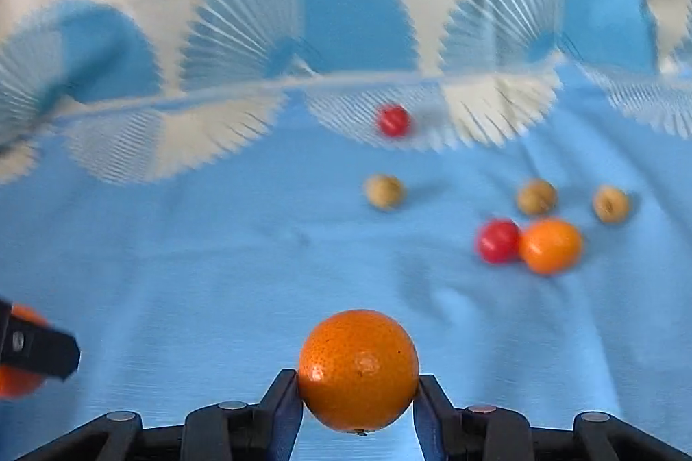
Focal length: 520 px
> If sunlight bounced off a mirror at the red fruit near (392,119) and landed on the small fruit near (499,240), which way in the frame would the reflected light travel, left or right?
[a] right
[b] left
[a]
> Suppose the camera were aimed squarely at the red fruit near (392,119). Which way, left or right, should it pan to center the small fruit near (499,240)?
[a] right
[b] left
[a]
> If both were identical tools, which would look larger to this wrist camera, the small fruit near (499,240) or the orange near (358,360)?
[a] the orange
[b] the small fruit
[a]
